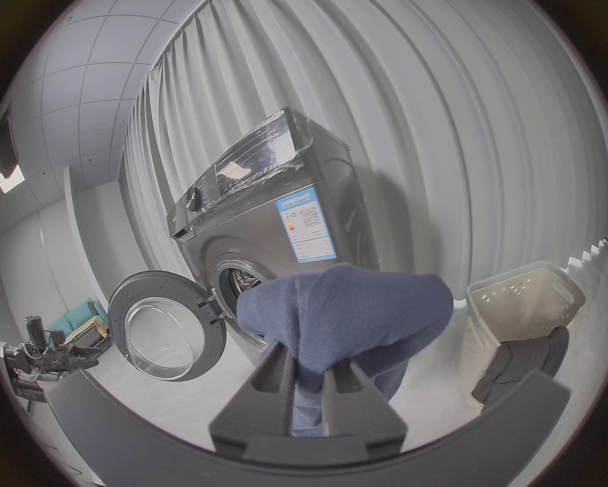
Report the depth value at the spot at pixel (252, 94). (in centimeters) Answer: 68 cm
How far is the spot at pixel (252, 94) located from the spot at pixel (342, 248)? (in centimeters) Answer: 98 cm
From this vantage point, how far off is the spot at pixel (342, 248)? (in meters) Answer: 0.25 m
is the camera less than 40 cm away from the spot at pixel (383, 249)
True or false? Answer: false
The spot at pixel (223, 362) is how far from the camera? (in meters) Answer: 0.80 m
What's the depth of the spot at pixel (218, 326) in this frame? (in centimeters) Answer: 51 cm
